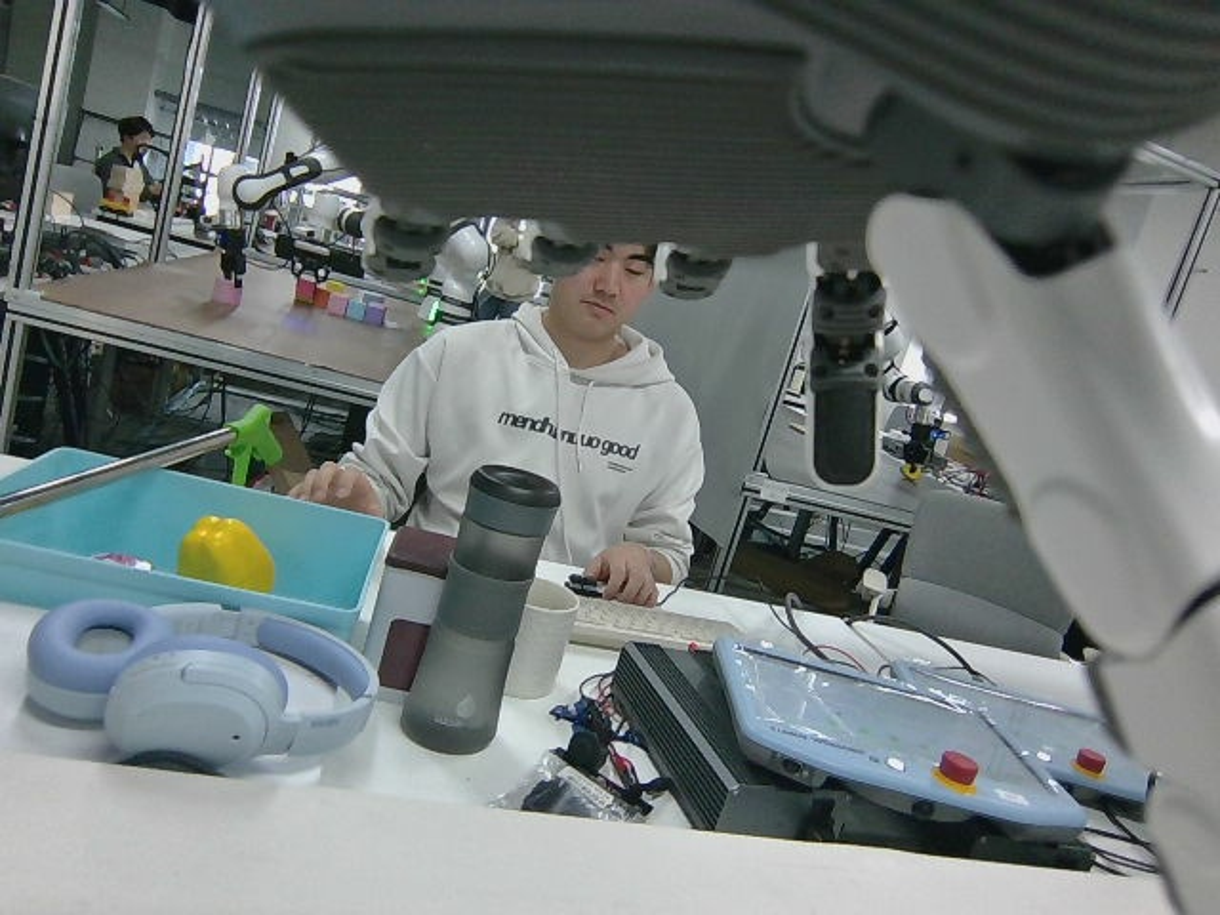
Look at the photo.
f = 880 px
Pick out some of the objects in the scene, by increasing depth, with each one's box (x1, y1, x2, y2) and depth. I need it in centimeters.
blue headphones: [27, 599, 377, 766], 48.4 cm
clear plastic bag: [490, 751, 646, 822], 67.9 cm
gray water bottle: [400, 465, 560, 753], 71.7 cm
yellow bell pepper: [177, 517, 274, 593], 76.8 cm
white mug: [505, 580, 580, 700], 83.3 cm
light blue plastic bin: [0, 448, 389, 639], 85.1 cm
white keyboard: [572, 597, 742, 650], 102.1 cm

